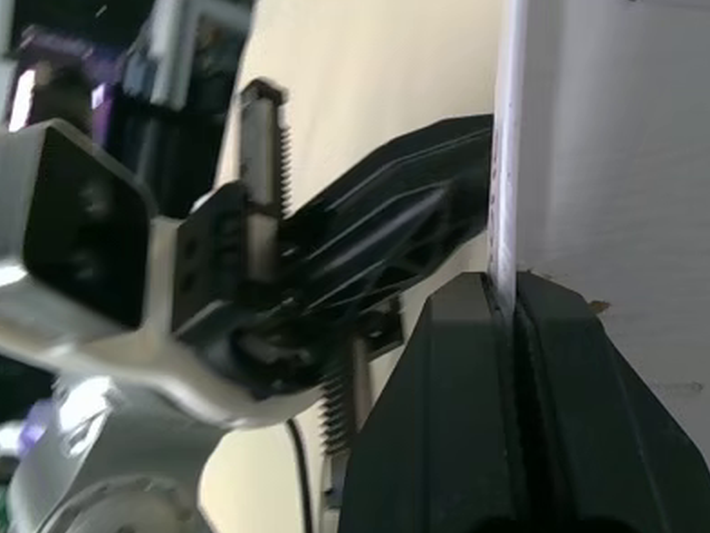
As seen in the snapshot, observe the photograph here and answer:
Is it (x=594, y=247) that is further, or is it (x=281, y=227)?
(x=281, y=227)

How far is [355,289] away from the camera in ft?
0.549

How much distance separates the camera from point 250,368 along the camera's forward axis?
184 millimetres

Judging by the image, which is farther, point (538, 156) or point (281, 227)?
point (281, 227)

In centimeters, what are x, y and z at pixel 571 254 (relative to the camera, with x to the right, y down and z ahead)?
(3.1, -0.2, 10.1)

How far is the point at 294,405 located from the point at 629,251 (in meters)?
0.114

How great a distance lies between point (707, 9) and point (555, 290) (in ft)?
0.199

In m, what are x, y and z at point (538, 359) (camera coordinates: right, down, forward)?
(0.018, 0.009, 0.071)

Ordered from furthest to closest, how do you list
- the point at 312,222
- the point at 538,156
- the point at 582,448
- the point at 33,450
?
the point at 33,450
the point at 312,222
the point at 538,156
the point at 582,448

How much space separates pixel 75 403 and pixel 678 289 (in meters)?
0.196

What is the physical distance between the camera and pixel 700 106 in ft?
0.350

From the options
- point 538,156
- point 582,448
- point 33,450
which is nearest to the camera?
point 582,448

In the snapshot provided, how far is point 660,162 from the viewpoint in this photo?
104 mm

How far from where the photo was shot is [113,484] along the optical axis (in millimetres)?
240

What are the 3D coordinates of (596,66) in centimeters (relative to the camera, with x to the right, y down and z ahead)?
(3.6, -2.9, 10.1)

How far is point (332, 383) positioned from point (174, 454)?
3.59 inches

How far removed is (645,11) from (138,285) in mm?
126

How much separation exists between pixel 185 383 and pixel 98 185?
5.2 cm

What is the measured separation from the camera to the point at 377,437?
6.7 cm

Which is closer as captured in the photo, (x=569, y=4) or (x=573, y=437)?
(x=573, y=437)

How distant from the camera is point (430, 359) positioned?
73 mm

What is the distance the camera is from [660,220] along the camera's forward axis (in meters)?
0.105

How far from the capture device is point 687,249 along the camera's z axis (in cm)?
10.6
